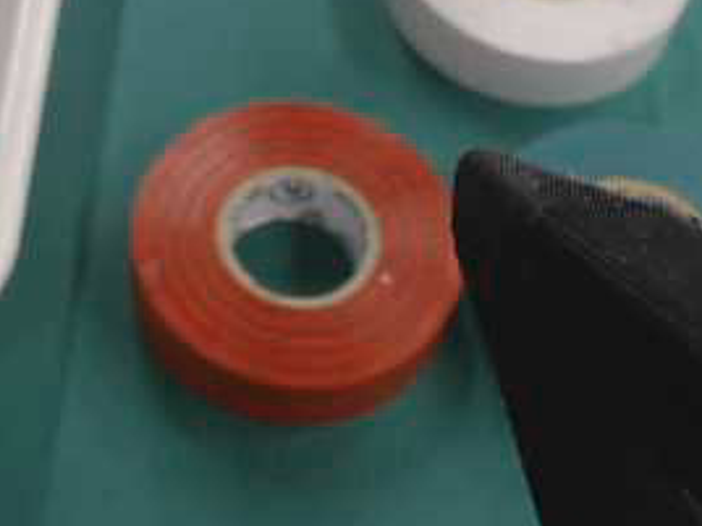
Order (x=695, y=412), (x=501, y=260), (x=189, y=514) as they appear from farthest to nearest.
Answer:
1. (x=189, y=514)
2. (x=501, y=260)
3. (x=695, y=412)

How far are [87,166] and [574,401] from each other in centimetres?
26.5

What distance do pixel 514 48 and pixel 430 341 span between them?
0.085 m

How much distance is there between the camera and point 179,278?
1.177ft

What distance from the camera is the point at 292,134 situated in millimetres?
383

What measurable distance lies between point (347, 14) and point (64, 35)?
7.3cm

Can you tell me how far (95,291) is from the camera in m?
0.375

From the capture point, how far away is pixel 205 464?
1.176 ft

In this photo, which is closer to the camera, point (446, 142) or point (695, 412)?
point (695, 412)

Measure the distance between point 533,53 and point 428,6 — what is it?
0.092 ft

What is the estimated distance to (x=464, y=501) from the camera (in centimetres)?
36.6

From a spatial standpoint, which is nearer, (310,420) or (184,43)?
(310,420)

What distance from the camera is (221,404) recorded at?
36.3cm

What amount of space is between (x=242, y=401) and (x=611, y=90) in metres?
0.131

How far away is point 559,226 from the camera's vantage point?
13.7 centimetres

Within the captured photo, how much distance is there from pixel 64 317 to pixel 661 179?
0.468ft

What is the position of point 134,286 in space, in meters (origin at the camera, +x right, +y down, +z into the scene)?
(-0.047, 0.005, 0.365)

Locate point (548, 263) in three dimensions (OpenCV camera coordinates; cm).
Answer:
(1.6, 0.0, 13.9)

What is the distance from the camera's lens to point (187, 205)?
14.54 inches

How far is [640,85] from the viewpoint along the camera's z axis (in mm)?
431

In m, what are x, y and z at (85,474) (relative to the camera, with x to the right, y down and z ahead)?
(-0.056, 0.045, 0.353)

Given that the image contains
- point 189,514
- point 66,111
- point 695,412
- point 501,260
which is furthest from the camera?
point 66,111

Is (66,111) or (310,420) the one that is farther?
(66,111)
